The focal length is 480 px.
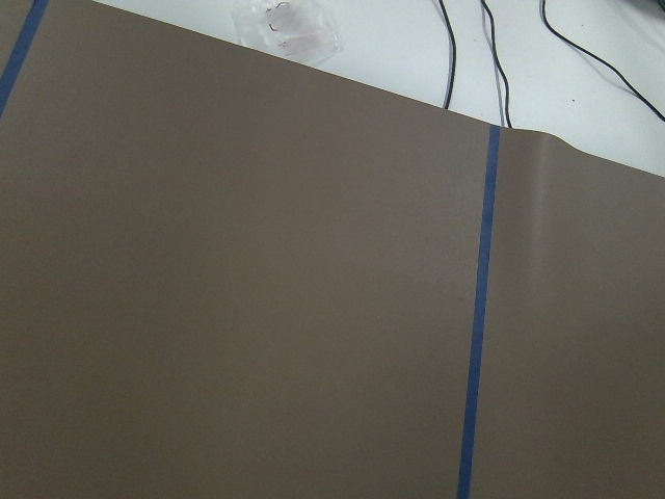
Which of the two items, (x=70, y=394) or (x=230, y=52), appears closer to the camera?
(x=70, y=394)

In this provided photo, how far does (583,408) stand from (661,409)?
0.084 m

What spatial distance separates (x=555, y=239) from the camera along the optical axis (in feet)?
1.465

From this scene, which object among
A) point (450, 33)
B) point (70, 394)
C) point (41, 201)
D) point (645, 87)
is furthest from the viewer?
point (645, 87)

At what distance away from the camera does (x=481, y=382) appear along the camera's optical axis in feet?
1.306

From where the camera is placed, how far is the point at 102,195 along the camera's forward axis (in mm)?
356

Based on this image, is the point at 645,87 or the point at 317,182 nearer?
the point at 317,182

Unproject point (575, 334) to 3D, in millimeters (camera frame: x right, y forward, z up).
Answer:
(217, 431, -74)

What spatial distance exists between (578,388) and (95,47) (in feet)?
1.611

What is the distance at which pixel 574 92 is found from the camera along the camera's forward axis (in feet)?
2.078

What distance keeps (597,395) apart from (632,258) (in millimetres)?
139

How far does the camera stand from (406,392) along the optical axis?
1.247 ft

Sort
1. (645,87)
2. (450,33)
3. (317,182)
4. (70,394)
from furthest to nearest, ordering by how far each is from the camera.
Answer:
(645,87) > (450,33) > (317,182) > (70,394)

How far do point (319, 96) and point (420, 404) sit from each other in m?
0.270

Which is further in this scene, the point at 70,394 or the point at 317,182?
the point at 317,182

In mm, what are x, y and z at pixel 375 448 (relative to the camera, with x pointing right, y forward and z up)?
(33, 364, -149)

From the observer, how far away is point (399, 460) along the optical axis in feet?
1.204

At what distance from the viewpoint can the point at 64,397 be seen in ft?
1.052

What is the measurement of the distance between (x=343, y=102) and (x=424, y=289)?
177 millimetres

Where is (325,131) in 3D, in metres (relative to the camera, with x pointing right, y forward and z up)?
(-0.006, 0.412, 0.103)

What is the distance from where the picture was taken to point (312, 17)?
0.552 metres

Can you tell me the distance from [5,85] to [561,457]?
527 millimetres

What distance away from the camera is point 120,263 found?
1.143 ft
